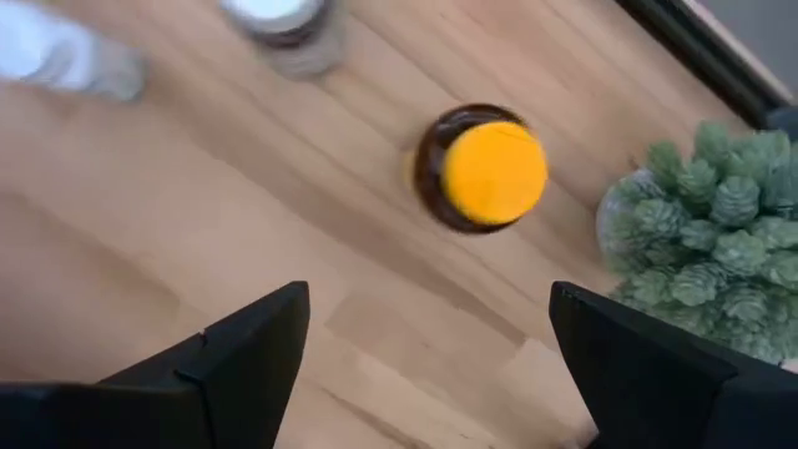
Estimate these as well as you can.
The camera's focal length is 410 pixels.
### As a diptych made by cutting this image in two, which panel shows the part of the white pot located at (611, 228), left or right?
Right.

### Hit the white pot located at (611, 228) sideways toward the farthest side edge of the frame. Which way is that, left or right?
Left.

